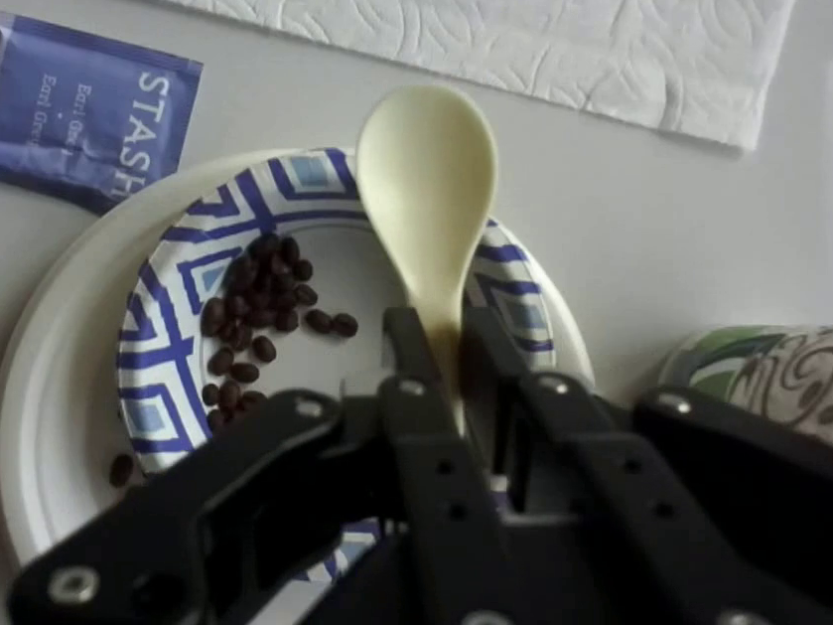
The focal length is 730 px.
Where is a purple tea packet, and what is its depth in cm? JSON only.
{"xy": [84, 109], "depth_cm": 27.0}
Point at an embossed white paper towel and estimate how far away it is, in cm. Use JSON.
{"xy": [601, 10], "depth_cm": 27.6}
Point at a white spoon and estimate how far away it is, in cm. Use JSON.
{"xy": [424, 146], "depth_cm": 18.6}
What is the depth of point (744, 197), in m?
0.286
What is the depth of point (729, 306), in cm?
28.7
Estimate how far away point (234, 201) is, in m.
0.238
